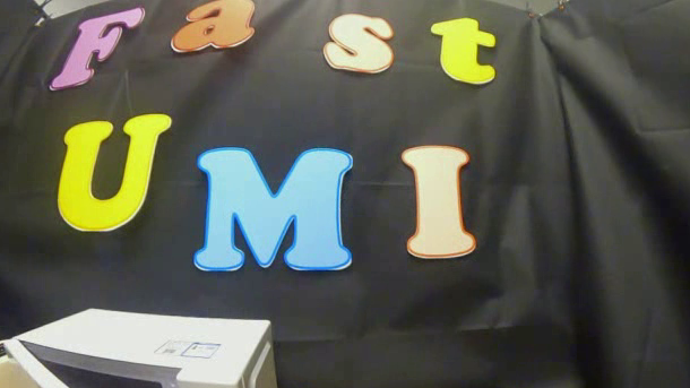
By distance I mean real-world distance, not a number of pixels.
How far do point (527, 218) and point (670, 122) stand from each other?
1.442 ft

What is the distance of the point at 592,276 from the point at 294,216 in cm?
68.8

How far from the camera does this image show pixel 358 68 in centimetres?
88.3

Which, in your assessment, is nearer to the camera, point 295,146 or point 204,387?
point 204,387

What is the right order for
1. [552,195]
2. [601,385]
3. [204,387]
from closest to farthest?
[204,387]
[601,385]
[552,195]

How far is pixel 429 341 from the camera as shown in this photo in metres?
0.720

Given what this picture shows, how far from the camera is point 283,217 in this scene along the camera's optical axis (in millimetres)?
774

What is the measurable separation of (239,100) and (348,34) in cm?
35.5

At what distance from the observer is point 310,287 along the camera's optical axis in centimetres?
74.1

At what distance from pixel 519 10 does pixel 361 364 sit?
1311mm

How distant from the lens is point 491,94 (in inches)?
35.16

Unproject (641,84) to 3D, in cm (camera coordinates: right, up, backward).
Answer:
(64.8, 33.0, -59.1)

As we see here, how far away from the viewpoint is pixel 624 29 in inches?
24.69

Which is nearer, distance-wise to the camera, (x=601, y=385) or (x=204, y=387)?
(x=204, y=387)

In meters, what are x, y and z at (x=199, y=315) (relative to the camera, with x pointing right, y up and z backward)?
(-0.327, -0.280, -0.705)

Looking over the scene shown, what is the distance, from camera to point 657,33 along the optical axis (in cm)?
52.9

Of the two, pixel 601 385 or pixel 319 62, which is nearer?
pixel 601 385

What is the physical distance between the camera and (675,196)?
19.63 inches

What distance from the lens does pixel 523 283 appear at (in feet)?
2.443

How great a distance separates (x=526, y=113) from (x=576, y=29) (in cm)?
36.0

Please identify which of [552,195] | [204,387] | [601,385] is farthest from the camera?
[552,195]

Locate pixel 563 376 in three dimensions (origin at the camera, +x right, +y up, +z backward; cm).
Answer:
(52.5, -49.3, -65.5)

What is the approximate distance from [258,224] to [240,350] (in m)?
0.354
